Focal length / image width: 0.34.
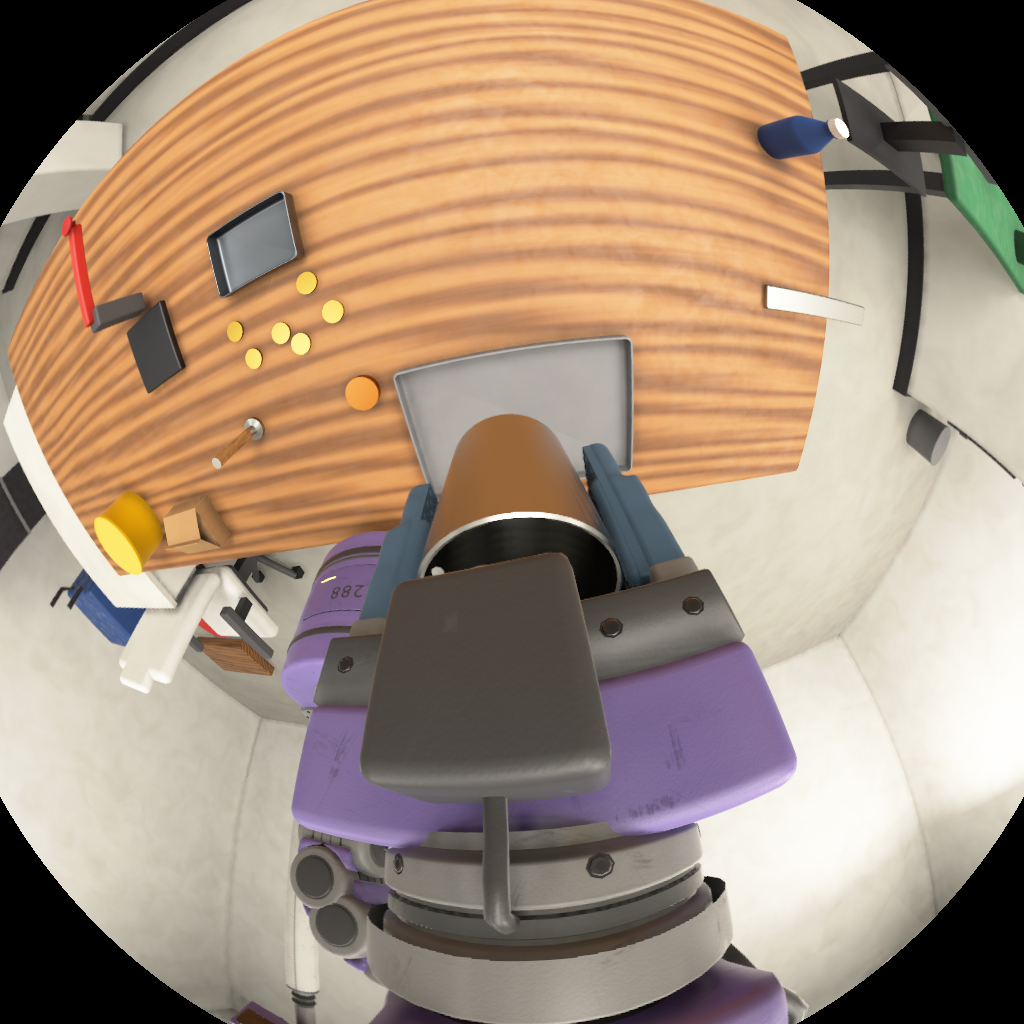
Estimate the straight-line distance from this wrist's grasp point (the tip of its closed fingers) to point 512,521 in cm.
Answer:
2.9

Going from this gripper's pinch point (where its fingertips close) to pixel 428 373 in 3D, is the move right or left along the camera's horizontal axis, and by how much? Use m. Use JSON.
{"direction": "left", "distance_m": 0.127}

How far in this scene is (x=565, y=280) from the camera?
425mm

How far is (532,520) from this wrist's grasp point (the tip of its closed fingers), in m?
0.028

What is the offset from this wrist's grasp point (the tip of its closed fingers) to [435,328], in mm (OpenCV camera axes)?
(-111, -257, 301)

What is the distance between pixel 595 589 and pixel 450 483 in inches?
2.56

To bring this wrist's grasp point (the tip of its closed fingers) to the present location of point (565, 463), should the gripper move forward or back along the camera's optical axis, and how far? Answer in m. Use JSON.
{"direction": "back", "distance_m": 0.029}

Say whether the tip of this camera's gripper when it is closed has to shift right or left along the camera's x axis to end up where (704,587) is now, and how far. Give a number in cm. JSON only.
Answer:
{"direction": "right", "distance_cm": 4.1}

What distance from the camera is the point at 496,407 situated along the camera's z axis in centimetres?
54.0

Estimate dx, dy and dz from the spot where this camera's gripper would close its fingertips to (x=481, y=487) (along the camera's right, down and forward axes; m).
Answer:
(-0.009, 0.003, -0.054)

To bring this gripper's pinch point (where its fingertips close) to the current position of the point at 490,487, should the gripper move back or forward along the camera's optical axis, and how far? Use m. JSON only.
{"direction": "back", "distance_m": 0.055}

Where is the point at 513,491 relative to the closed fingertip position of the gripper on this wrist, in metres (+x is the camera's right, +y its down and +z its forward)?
(0.000, 0.004, -0.060)

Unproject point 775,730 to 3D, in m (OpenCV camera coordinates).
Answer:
(0.043, 0.036, 0.038)

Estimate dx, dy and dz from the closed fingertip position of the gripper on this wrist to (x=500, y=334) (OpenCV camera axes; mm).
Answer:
(-17, -249, 314)

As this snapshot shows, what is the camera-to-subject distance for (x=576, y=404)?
543 millimetres

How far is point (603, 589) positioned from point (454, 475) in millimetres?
67

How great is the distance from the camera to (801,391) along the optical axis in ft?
1.721

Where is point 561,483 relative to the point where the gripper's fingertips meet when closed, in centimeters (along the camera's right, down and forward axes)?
(1.5, 0.1, -5.0)

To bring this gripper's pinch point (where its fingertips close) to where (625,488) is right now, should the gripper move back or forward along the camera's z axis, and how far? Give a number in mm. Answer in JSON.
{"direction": "back", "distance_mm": 43}

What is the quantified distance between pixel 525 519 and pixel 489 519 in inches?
3.66
